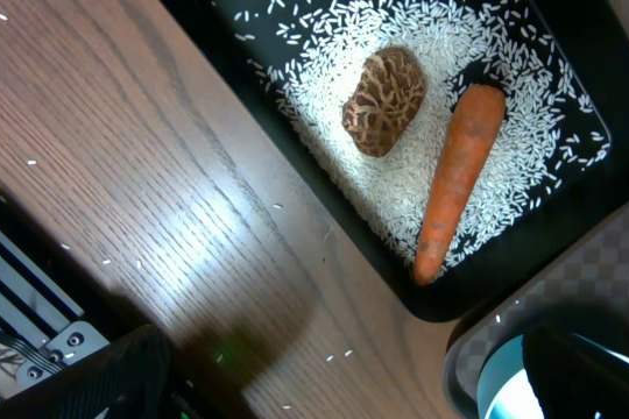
State the distance between the gripper fingertips and the carrot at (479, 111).
0.174m

Estimate the distance between the fingertips and the black tray at (468, 291).
0.190m

